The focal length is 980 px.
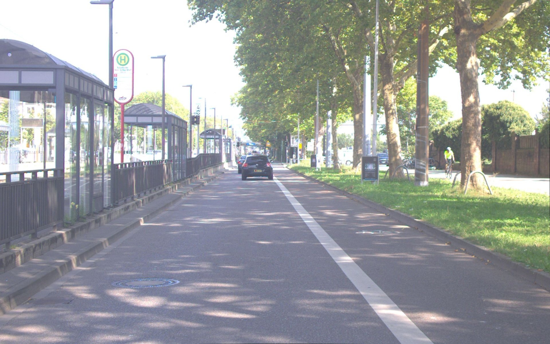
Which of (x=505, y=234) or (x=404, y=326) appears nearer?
(x=404, y=326)

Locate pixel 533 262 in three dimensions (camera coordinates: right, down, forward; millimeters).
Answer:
(3154, 1130, 11878)

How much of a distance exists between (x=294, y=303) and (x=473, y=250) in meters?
5.30

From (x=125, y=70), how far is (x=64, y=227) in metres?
10.4

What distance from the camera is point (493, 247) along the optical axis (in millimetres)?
13736

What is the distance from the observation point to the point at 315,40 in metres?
48.2

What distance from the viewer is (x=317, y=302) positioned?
991 cm

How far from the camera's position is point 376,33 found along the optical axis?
4423 cm

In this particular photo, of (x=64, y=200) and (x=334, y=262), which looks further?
(x=64, y=200)

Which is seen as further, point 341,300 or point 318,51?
point 318,51

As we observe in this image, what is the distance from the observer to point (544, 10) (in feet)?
123

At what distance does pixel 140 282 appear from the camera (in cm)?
1171

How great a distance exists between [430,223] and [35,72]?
769cm

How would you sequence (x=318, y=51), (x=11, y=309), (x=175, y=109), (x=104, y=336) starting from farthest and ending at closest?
(x=318, y=51) → (x=175, y=109) → (x=11, y=309) → (x=104, y=336)

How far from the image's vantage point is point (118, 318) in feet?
30.1

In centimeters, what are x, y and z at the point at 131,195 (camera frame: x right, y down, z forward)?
(-327, 63, 2271)

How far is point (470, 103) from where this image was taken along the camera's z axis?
96.6ft

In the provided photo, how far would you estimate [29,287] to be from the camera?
1054 centimetres

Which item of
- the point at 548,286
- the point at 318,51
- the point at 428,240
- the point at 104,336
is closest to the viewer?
the point at 104,336

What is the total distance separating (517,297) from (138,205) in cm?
1403

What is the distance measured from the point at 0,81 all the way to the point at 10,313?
699cm

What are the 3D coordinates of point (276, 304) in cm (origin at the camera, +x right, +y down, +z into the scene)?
(3, 136, 985)

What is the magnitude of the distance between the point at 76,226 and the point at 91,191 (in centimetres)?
170
